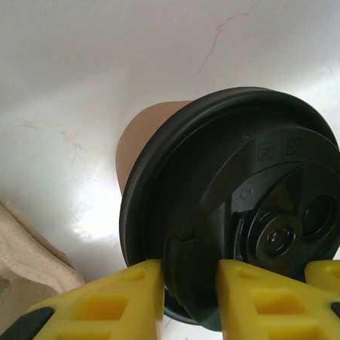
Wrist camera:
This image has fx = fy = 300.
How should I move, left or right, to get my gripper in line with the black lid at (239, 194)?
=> Right
